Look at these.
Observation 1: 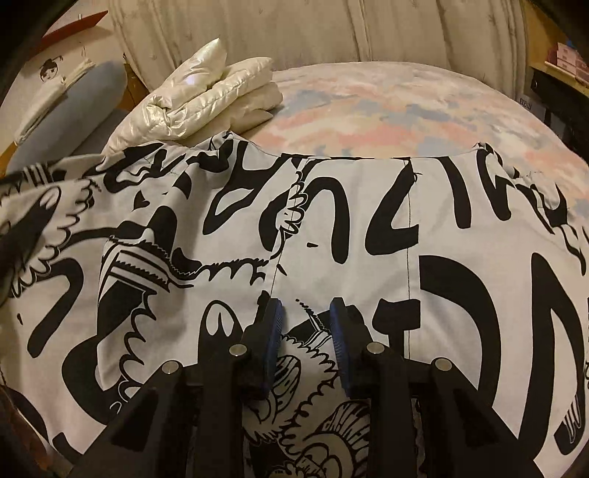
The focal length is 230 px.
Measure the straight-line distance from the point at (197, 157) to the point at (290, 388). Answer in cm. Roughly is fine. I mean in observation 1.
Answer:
Roughly 20cm.
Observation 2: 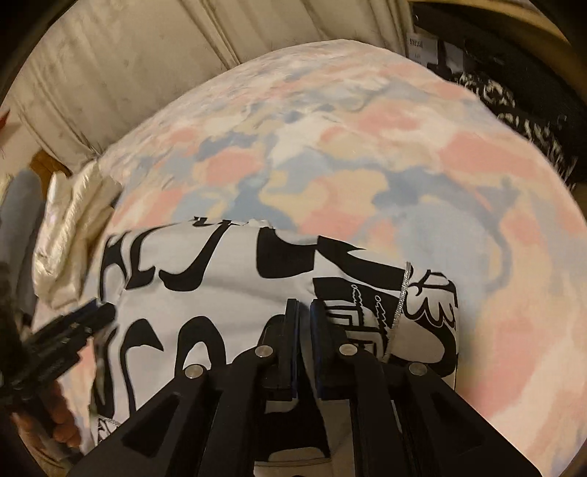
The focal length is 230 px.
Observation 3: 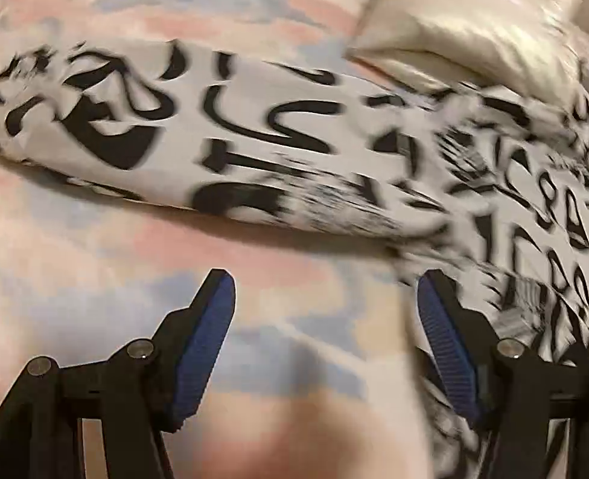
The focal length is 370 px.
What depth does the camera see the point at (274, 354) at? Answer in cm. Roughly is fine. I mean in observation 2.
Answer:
Roughly 7cm.
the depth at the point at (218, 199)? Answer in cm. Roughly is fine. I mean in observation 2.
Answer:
Roughly 25cm.
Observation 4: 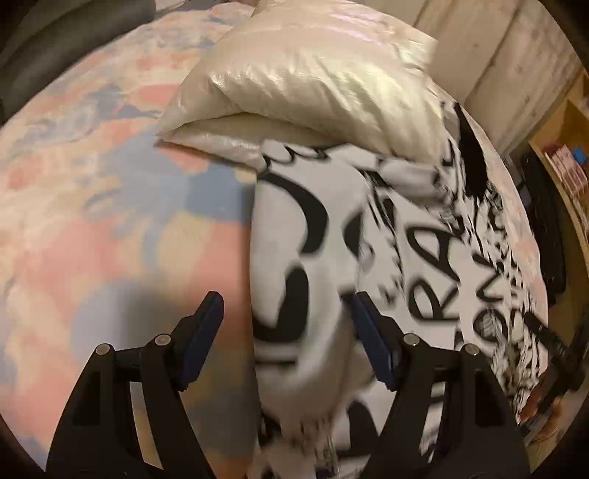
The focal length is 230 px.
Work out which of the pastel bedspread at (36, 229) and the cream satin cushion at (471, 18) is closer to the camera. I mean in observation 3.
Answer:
The pastel bedspread.
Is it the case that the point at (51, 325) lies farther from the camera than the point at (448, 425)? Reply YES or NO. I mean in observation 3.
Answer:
NO.
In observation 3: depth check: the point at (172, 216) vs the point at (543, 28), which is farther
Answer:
The point at (543, 28).
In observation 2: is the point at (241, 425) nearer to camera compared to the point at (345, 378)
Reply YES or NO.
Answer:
YES.
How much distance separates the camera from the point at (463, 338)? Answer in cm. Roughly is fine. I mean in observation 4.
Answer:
Roughly 17cm.
